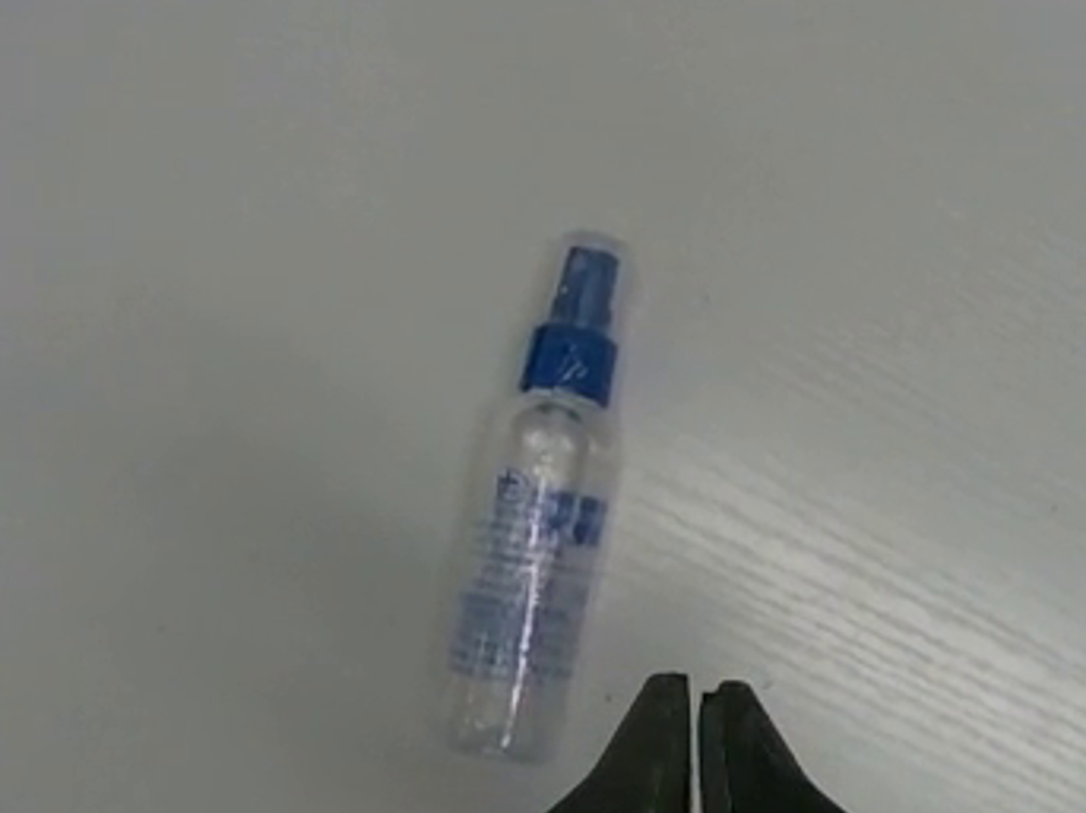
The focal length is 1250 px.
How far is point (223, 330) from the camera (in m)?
0.33
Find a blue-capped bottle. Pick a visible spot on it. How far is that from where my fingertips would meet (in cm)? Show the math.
Where the fingertips would meet: at (693, 709), depth ≈ 14.9 cm
Blue-capped bottle: at (520, 583), depth ≈ 29.1 cm
Ahead = object depth - fingertip depth = 29.1 - 14.9 = 14.2 cm
Right of the fingertips ≈ -4.3 cm
Down from the fingertips ≈ -0.9 cm
Distance = √(ahead² + right² + down²) = √(14.2² + (-4.3)² + (-0.9)²) = 14.9 cm
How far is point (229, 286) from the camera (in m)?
0.33
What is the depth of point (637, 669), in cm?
32.3
